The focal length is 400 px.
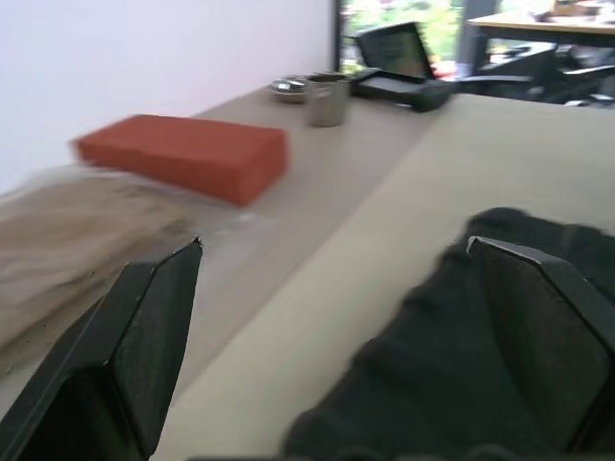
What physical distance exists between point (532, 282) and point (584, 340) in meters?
0.01

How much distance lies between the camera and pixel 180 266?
3.43 inches

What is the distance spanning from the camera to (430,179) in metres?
0.46

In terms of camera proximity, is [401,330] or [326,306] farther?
[326,306]

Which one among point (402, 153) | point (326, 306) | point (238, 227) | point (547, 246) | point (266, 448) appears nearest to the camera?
point (266, 448)

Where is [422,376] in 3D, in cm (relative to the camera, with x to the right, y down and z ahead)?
(5.8, 7.5, 20.1)

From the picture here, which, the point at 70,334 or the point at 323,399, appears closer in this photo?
the point at 70,334

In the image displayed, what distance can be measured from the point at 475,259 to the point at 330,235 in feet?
0.82

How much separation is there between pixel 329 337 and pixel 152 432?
17.9 cm

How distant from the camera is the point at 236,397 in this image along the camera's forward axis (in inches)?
8.14

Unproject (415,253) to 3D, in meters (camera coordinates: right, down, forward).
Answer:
(0.087, 0.019, 0.323)

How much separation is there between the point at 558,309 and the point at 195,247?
0.259 feet

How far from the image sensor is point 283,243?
13.30 inches

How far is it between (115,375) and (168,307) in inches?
0.82

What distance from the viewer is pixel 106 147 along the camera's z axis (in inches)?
17.40

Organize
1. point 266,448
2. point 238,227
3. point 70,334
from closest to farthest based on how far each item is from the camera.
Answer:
point 70,334 → point 266,448 → point 238,227

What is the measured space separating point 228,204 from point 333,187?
0.12m

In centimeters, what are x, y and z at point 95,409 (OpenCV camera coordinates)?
(-3.2, 2.7, 5.9)

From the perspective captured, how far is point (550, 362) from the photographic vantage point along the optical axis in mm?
74

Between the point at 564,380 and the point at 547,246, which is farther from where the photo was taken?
the point at 547,246

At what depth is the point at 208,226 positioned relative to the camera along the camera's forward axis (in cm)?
37.3

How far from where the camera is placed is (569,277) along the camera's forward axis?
75 mm

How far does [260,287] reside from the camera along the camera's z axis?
281 millimetres
